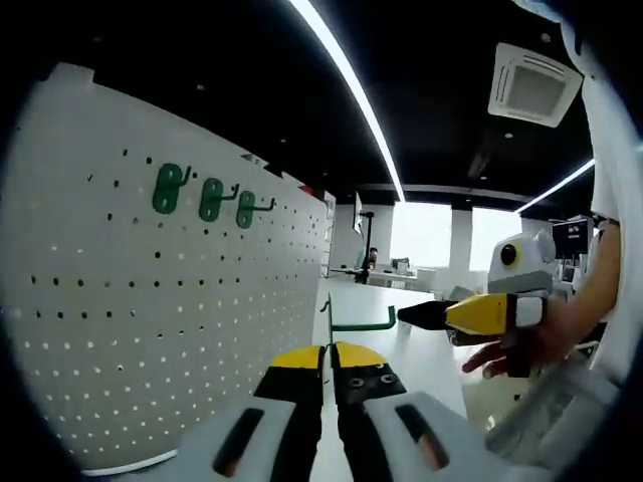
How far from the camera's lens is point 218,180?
0.19 meters

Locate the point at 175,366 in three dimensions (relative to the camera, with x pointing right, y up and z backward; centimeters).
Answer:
(-15.2, -12.3, -15.0)

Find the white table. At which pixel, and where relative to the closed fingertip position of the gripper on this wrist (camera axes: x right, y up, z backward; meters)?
(422, 351), offset (0.303, -0.278, -0.421)

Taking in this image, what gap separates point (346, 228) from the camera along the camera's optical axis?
5375 millimetres

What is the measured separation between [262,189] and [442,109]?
9.463 ft

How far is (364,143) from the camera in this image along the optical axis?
3.19 meters

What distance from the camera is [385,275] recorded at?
3.32 metres

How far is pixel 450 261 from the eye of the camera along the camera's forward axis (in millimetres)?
4738

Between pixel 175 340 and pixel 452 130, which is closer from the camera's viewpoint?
pixel 175 340

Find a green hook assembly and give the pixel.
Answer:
(359,324)

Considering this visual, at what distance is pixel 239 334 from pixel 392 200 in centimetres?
553.6

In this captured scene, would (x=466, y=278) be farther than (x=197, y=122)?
Yes

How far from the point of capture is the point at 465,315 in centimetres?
10.0

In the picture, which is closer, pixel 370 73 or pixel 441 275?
pixel 370 73

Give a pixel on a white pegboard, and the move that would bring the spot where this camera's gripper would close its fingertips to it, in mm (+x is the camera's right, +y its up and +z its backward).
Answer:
(151, 331), offset (-154, -28, -7)

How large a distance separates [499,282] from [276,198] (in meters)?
0.30

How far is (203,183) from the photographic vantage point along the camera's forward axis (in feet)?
0.58

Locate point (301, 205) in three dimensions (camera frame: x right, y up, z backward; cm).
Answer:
(-3.8, 6.6, -34.7)

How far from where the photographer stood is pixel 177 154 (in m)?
0.14

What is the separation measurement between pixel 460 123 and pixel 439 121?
318 mm
